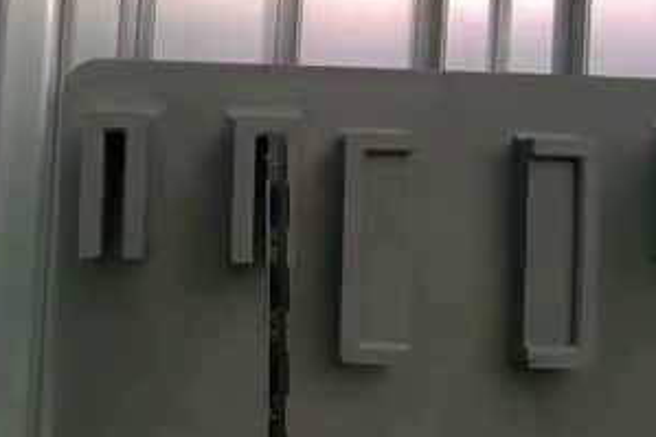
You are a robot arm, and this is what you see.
The span of the grey holder block at x=553, y=165 along its longest direction is 0.06 meters.
The grey holder block at x=553, y=165 has a width of 0.02 meters.
From where the picture was taken, the grey holder block at x=553, y=165 is about 0.22 meters away.
